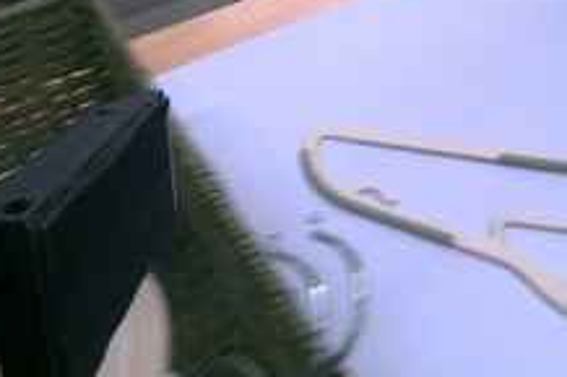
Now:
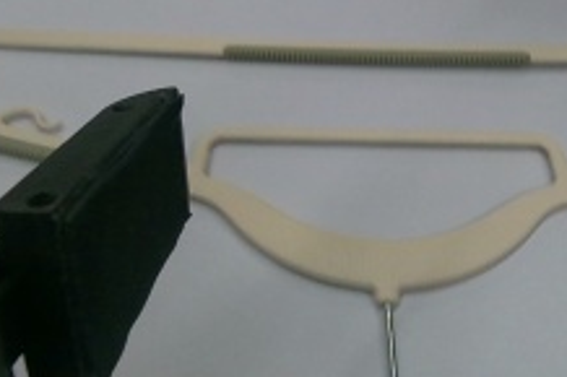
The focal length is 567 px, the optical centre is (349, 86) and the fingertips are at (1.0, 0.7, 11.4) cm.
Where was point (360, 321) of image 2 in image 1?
out of view
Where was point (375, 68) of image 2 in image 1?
out of view
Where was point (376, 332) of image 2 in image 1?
out of view
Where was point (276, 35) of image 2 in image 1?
[533, 147]
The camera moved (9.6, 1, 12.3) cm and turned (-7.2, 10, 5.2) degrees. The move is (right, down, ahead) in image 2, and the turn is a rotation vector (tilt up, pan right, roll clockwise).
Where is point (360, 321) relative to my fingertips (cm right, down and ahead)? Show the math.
Match in image 1: out of view, so can't triangulate
Depth ≈ 19.1 cm
Right of the camera = (x - centre x) * depth / focal length = (360 - 349) * 19.1 / 567 = 0.4 cm
Down from the camera = (y - centre y) * depth / focal length = (321 - 86) * 19.1 / 567 = 7.9 cm
From the fingertips = (right, down, depth) - fingertips = (0.4, 7.9, 19.1) - (1.0, 0.7, 11.4) = (-0.6, 7.2, 7.7) cm
Between the fingers? no
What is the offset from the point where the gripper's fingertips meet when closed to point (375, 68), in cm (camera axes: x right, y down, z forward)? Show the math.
Match in image 1: out of view, so can't triangulate
Depth ≈ 27.6 cm
Right of the camera = (x - centre x) * depth / focal length = (375 - 349) * 27.6 / 567 = 1.3 cm
Down from the camera = (y - centre y) * depth / focal length = (68 - 86) * 27.6 / 567 = -0.9 cm
From the fingertips = (right, down, depth) - fingertips = (1.3, -0.9, 27.6) - (1.0, 0.7, 11.4) = (0.3, -1.6, 16.2) cm
Between the fingers? no
